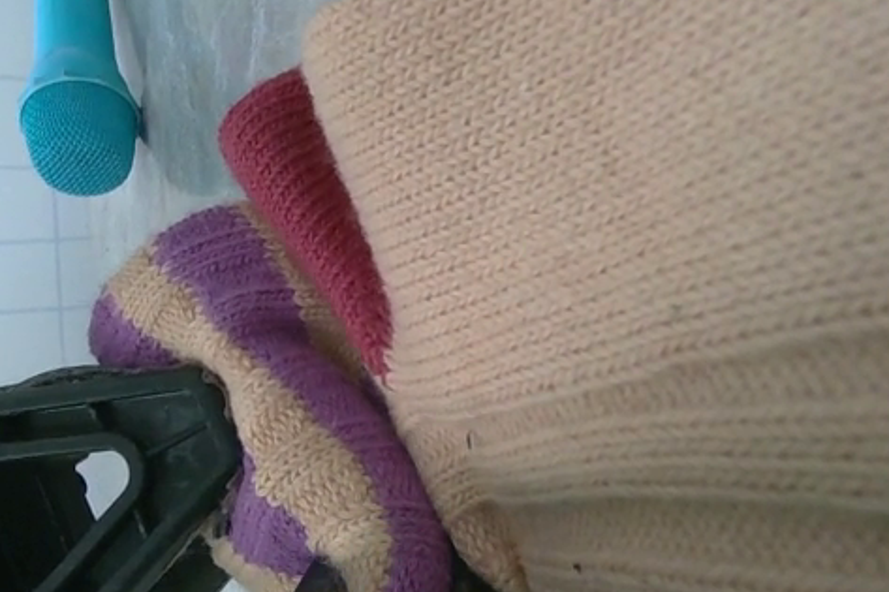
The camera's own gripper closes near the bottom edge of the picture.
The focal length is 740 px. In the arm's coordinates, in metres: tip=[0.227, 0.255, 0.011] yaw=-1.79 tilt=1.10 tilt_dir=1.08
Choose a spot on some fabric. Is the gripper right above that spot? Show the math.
Fabric: pixel (215, 297)
Where the gripper would land: (426, 579)
Error right in the image: about -0.024 m
Error up in the image: about 0.036 m
Image right, in the arm's axes = (cos(yaw), sin(yaw)) = (cos(-1.79), sin(-1.79)) = (-0.217, -0.976)
Image up, in the arm's axes = (-sin(yaw), cos(yaw)) = (0.976, -0.217)
Move = error right * image right + error up * image up = -0.024 * (-0.217, -0.976) + 0.036 * (0.976, -0.217) = (0.040, 0.016) m
New position = tip + move = (0.227, 0.255) + (0.040, 0.016) = (0.267, 0.271) m
Length of the move = sqrt(0.040^2 + 0.016^2) = 0.043 m
Lined up (within 0.02 m)? 0.043 >= 0.02, so no
